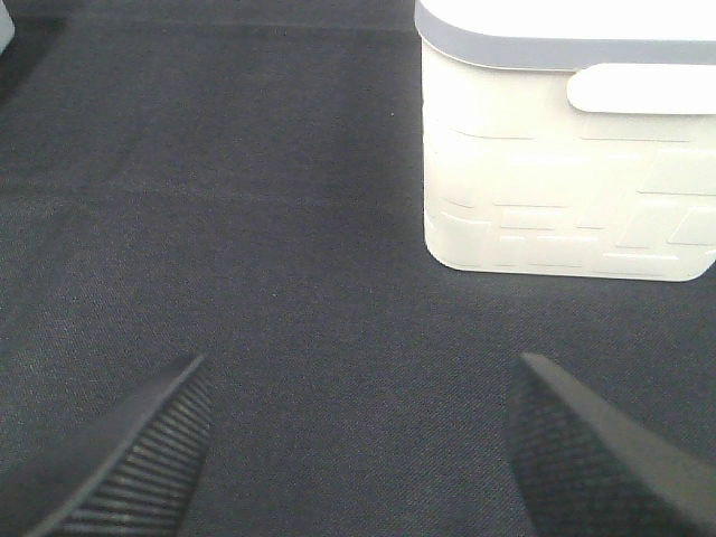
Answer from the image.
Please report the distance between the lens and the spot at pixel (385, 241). roughly 16.6 inches
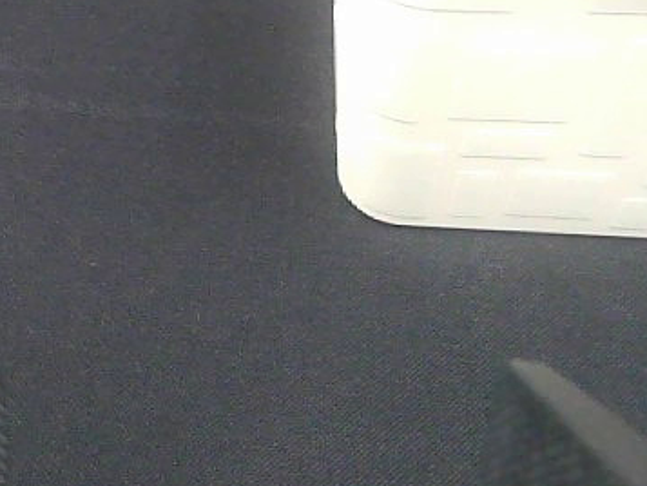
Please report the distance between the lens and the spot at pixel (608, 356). roughly 14.6 inches
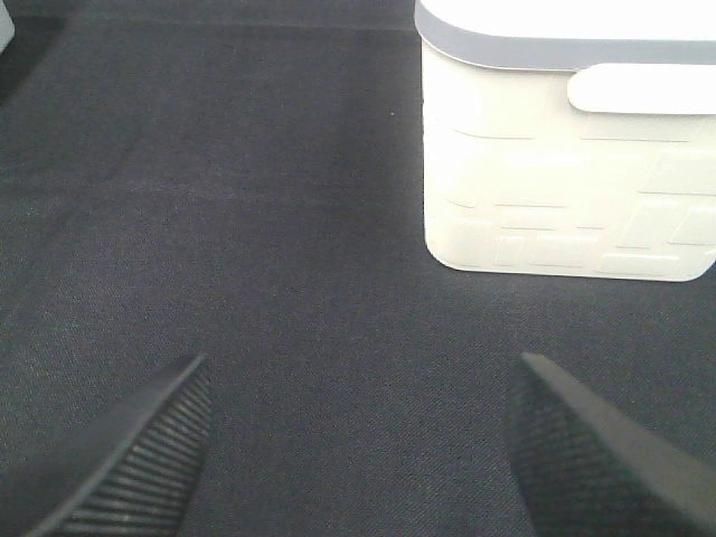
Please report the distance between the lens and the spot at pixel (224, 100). roughly 21.7 inches
